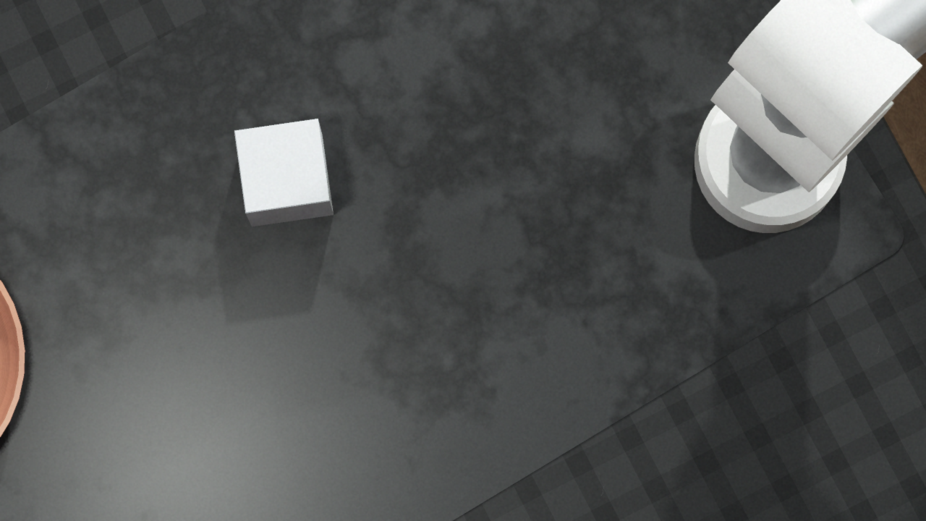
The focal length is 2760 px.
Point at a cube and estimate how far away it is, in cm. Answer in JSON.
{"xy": [283, 172], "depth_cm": 149.9}
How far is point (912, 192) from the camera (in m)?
1.546
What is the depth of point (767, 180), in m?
1.475
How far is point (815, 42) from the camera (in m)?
1.278
